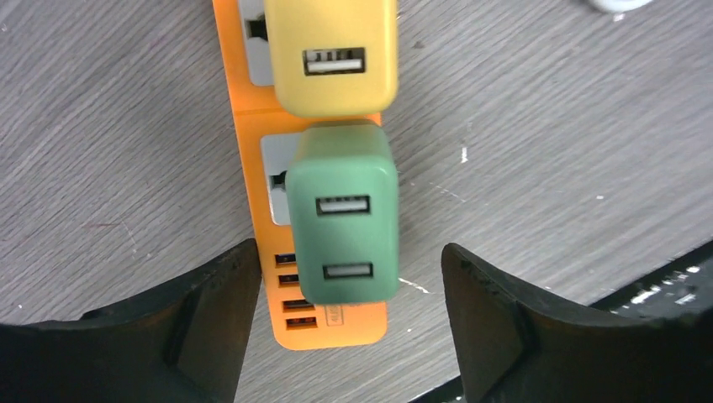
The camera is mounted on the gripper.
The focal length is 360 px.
Would the yellow plug at (x=333, y=41) need a longer hook than the orange socket strip to pull it in to the camera?
a: yes b: no
b
If they were matching objects, which would take up more pixels in this wrist-camera shot, the orange socket strip or the yellow plug at (x=333, y=41)?
a: the yellow plug b: the orange socket strip
a
Ranked by vertical place in the image, with rank 1 nearest the top edge, which of the yellow plug at (x=333, y=41) or the orange socket strip has the lower-numbered rank?
a: the orange socket strip b: the yellow plug
b
